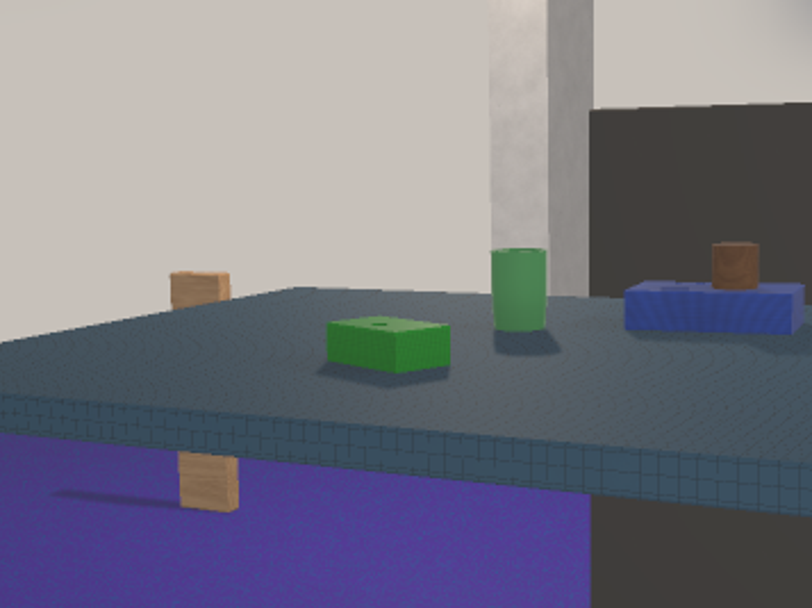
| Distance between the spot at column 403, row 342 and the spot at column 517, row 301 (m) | 0.24 m |
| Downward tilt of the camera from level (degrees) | 7° |
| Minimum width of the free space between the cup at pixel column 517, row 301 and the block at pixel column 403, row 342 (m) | 0.16 m |
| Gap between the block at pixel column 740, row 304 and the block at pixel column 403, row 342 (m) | 0.24 m |
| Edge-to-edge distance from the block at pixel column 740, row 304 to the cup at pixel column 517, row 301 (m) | 0.07 m |
